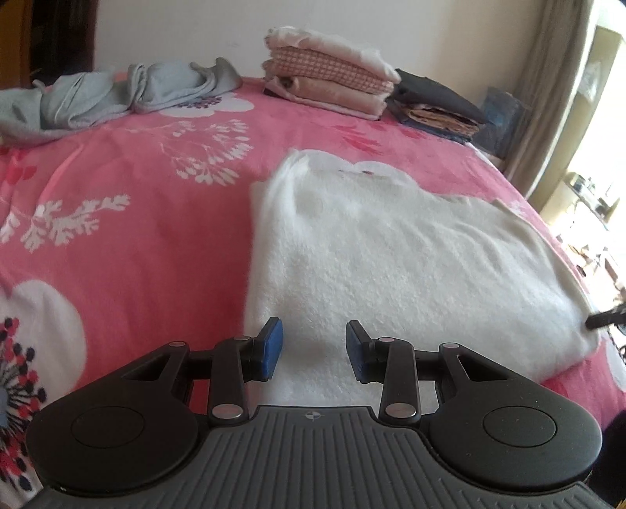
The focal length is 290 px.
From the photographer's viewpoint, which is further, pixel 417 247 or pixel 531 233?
pixel 531 233

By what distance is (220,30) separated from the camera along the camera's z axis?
112.1cm

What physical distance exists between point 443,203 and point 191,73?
22.21 inches

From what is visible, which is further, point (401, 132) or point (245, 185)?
point (401, 132)

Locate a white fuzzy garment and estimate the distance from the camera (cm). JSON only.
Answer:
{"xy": [391, 254], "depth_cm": 24.4}

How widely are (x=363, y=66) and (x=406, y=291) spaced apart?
0.545 metres

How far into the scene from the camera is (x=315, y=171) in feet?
1.071

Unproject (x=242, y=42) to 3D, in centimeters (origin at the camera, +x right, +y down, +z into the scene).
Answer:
(-36.7, -111.8, 118.8)

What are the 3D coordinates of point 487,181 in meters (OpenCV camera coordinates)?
(0.384, -0.167, 0.549)

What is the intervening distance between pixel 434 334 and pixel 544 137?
174.8cm

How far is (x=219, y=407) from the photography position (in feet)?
0.205

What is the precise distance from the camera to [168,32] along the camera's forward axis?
1071 millimetres

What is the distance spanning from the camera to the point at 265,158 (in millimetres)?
365

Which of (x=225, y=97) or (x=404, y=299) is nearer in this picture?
(x=404, y=299)

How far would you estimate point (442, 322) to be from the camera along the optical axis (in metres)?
0.201

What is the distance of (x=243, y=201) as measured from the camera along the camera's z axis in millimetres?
291

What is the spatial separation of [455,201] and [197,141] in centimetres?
36.9

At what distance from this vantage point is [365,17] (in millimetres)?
1132

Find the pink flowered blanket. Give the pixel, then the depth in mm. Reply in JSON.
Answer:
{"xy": [136, 204], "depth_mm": 249}
